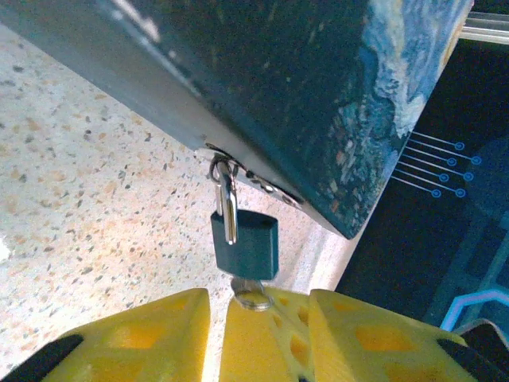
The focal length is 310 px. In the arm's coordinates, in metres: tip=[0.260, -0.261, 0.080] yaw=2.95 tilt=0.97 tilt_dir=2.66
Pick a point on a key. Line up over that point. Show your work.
Key: pixel (253, 298)
Spot straight below the gripper: (118, 210)
Offset right in the picture ≈ 0.013 m
Offset up in the picture ≈ -0.026 m
Picture right, in the arm's axes = (cos(yaw), sin(yaw)) = (cos(2.95), sin(2.95)) = (-0.982, 0.190)
Picture up, in the arm's axes = (-sin(yaw), cos(yaw)) = (-0.190, -0.982)
Move = offset right · picture right + offset up · picture up = 0.013 · (-0.982, 0.190) + (-0.026) · (-0.190, -0.982) = (-0.008, 0.028) m
New position = tip + move = (0.260, -0.261) + (-0.008, 0.028) = (0.252, -0.233) m
Length of the move = √((-0.008)² + 0.028²) = 0.029 m
Lined up before moving (within 0.02 m)? 0.029 ≥ 0.02, so no
